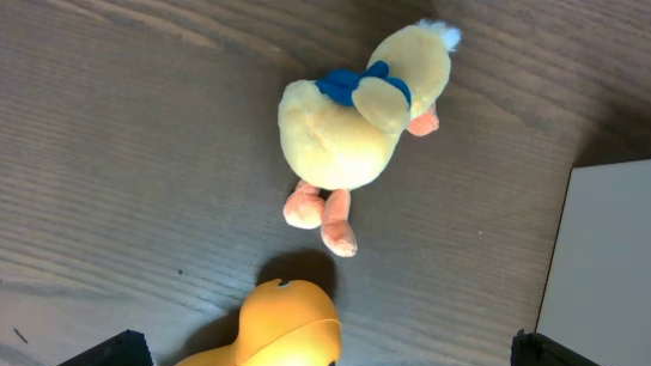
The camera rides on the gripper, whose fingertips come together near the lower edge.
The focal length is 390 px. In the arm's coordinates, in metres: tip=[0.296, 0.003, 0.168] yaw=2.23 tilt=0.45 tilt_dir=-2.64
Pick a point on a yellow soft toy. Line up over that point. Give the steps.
Yellow soft toy: pixel (350, 111)
Going straight down, the gripper lands at: (305, 260)
Error right in the image ≈ 0.020 m
Error up in the image ≈ 0.088 m
Image right, in the arm's axes = (cos(yaw), sin(yaw)) = (cos(2.23), sin(2.23)) = (-0.612, 0.790)
Image up, in the arm's axes = (-sin(yaw), cos(yaw)) = (-0.790, -0.612)
Move = error right × image right + error up × image up = 0.020 × (-0.612, 0.790) + 0.088 × (-0.790, -0.612) = (-0.082, -0.038) m
Target = tip + move = (0.296, 0.003) + (-0.082, -0.038) = (0.214, -0.035) m
Distance to move = √((-0.082)² + (-0.038)²) = 0.090 m
Lined up already (within 0.02 m)? 0.090 ≥ 0.02, so no
